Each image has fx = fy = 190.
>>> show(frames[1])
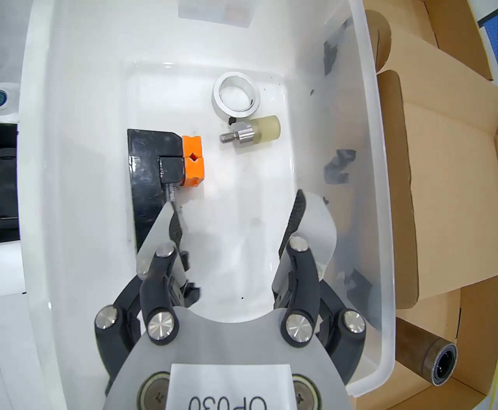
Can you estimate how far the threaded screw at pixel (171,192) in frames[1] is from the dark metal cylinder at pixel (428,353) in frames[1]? About 31.4 centimetres, straight-line.
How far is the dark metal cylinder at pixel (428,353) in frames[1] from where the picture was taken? Looks like 18.2 centimetres.
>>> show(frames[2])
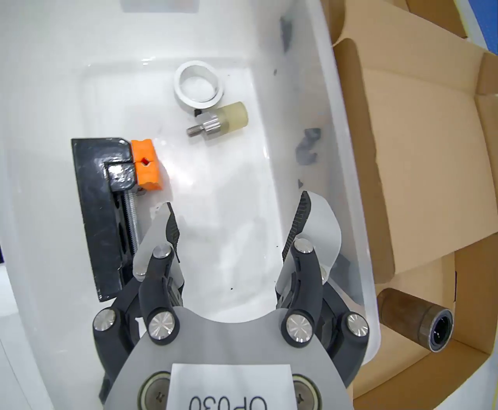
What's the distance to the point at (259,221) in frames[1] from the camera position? About 19.1 centimetres from the camera.
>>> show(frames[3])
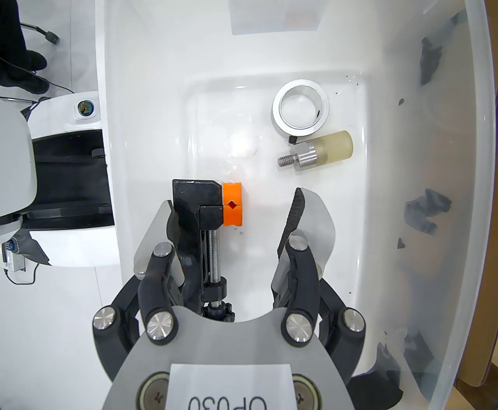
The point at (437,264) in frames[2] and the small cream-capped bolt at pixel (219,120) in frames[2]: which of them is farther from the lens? It's the point at (437,264) in frames[2].
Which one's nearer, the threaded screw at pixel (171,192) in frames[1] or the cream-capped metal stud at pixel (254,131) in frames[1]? Going with the threaded screw.
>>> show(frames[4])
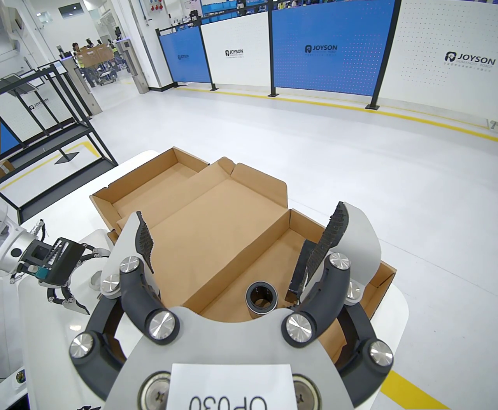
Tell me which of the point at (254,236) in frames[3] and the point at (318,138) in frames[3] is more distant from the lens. That's the point at (254,236) in frames[3].
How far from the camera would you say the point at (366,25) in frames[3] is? I'd estimate 13.9 centimetres.
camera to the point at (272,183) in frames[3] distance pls The camera is 17.7 centimetres from the point at (272,183) in frames[3].
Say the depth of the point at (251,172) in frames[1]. 19.1 centimetres from the camera.
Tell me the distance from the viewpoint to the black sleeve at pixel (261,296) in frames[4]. About 32.0 centimetres from the camera.
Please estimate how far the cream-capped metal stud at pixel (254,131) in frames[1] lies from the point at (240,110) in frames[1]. Estimated: 2.8 centimetres.
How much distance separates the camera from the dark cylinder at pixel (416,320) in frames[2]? Maybe 19.5 centimetres.
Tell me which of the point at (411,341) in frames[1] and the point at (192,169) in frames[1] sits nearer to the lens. The point at (192,169) in frames[1], it seems.
